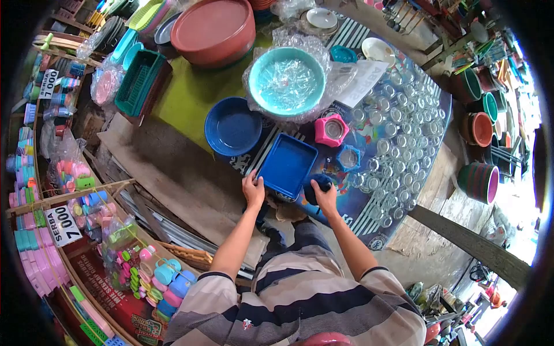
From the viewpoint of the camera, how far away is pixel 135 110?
71.0cm

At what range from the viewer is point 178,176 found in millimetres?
1506

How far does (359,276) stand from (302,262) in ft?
0.611

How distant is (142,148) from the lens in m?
1.445

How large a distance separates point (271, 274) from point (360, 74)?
0.884 meters

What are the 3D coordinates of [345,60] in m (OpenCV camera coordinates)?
(0.350, -0.541, 0.728)

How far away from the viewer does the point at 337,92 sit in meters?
0.628

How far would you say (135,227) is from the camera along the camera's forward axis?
816 millimetres

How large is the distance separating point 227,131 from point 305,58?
1.533 ft

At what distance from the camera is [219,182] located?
148.9 centimetres

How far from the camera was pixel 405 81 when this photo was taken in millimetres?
631

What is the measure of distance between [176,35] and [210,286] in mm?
990

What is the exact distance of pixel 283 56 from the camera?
0.629 m

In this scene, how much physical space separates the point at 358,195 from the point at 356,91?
48.1 centimetres

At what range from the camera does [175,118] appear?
0.843 metres

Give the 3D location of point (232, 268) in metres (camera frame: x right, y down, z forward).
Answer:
(-0.112, 0.259, 0.398)

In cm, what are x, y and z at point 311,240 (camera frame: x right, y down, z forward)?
(13.5, 27.7, 63.6)

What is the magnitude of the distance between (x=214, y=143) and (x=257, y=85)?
0.316m

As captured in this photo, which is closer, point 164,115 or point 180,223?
point 164,115

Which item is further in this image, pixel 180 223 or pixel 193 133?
pixel 180 223
